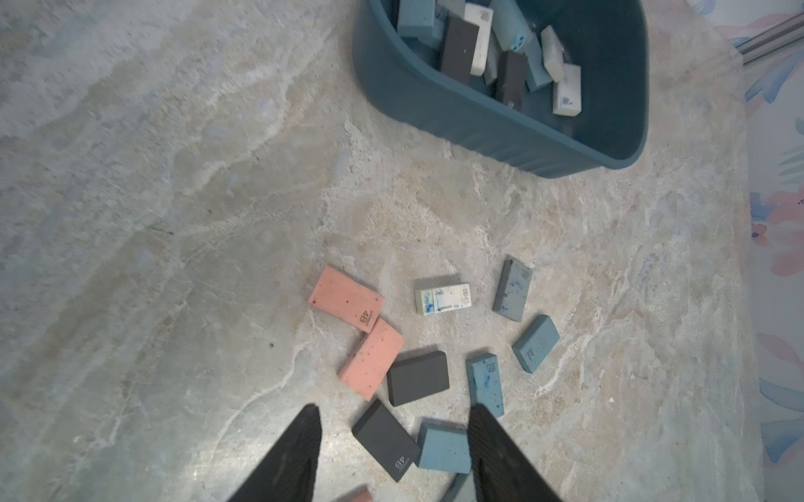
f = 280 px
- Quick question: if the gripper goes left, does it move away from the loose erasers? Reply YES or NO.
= YES
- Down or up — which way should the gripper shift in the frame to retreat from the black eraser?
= up
